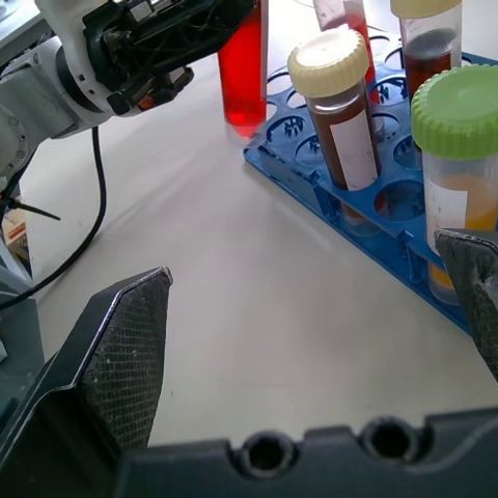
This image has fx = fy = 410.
Q1. To move the view from the cream cap at (330, 62) over to the green cap at (468, 109), should the frame pan right or left?
A1. right

Q2. Which direction, right or left in the image, do you nudge the green cap at (468, 109) to move it farther from the cream cap at (330, 62)?
A2. right

